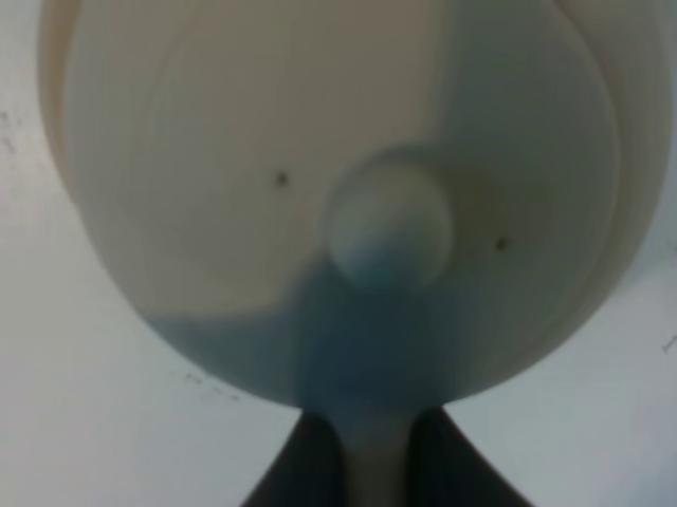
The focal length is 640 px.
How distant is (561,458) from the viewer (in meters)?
0.181

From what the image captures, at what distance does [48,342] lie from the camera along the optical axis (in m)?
0.155

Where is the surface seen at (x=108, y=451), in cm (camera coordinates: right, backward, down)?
(-6.1, -17.1, 5.2)

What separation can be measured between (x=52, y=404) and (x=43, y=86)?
8.1 cm

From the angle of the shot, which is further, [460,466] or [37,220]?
[37,220]

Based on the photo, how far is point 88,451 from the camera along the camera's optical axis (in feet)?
0.560

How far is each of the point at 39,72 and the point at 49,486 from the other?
0.367 feet

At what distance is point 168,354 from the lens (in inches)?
6.27

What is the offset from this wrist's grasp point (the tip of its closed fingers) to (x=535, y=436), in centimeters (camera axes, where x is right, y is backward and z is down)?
(5.0, -5.7, 1.9)

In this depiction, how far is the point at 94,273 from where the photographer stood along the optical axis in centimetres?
14.8

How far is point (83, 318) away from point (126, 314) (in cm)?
1.0

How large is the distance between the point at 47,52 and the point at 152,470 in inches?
4.34

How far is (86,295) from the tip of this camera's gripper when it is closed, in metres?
0.074

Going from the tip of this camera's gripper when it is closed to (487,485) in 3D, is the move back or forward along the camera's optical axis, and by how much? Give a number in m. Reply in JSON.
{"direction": "back", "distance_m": 0.037}

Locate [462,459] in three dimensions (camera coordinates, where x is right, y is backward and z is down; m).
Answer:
(0.017, -0.089, 0.028)

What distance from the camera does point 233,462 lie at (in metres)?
0.176

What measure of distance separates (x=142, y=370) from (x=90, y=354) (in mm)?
13

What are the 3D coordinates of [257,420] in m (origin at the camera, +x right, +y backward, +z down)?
(-0.021, -0.170, 0.044)

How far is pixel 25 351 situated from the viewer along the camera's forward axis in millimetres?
156

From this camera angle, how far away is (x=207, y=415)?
168 mm

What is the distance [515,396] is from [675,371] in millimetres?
42

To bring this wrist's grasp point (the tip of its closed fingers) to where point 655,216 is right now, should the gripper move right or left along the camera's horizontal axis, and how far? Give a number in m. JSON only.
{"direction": "right", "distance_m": 0.068}

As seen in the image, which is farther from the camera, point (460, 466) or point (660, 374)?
point (660, 374)

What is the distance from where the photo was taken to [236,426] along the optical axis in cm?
17.1
